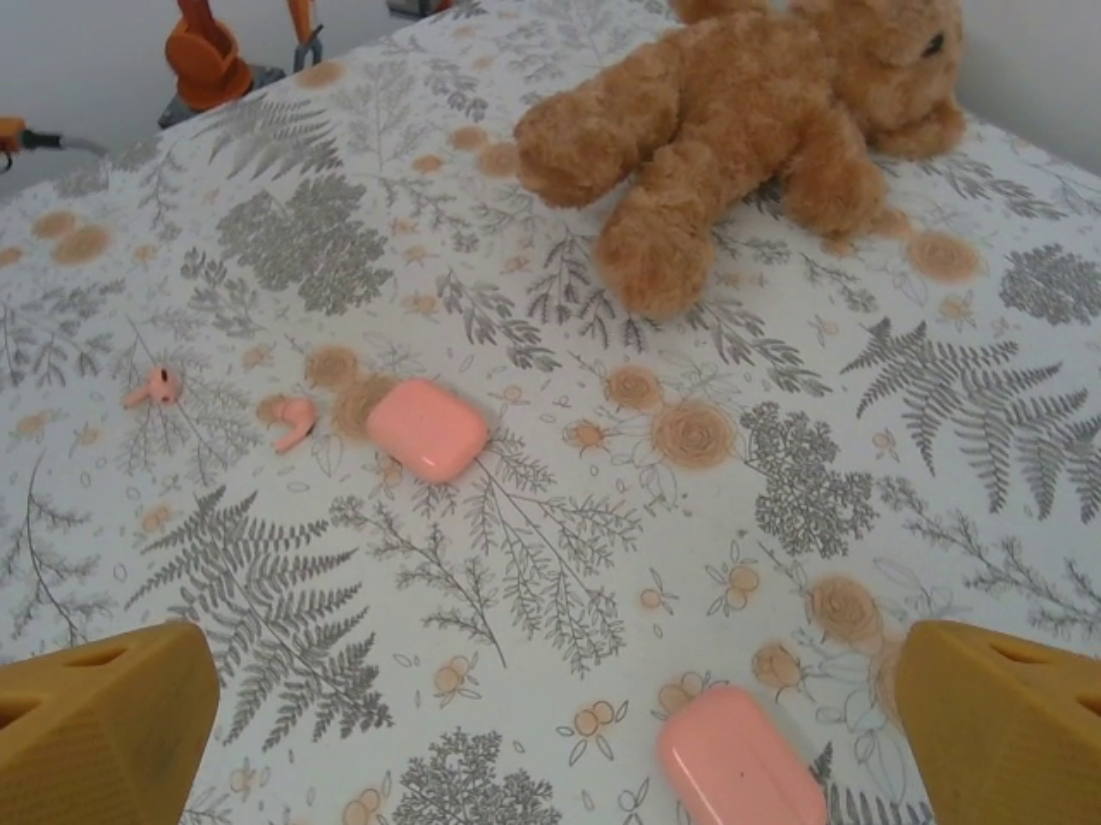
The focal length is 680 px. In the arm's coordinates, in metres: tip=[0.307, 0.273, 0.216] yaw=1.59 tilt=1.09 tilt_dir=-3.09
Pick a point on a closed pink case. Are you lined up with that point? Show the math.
Closed pink case: pixel (427, 430)
Going straight down, the gripper lands at: (598, 808)
Error right in the picture ~ -0.077 m
Error up in the picture ~ 0.163 m
Picture right, in the arm's axes = (cos(yaw), sin(yaw)) = (cos(1.59), sin(1.59)) = (-0.019, 1.000)
Picture up, in the arm's axes = (-sin(yaw), cos(yaw)) = (-1.000, -0.019)
Move = error right * picture right + error up * picture up = -0.077 * (-0.019, 1.000) + 0.163 * (-1.000, -0.019) = (-0.162, -0.080) m
Target = tip + move = (0.307, 0.273) + (-0.162, -0.080) = (0.145, 0.193) m
Distance to move = sqrt((-0.162)**2 + (-0.080)**2) = 0.181 m
Lined up (within 0.02 m)? 0.181 >= 0.02, so no
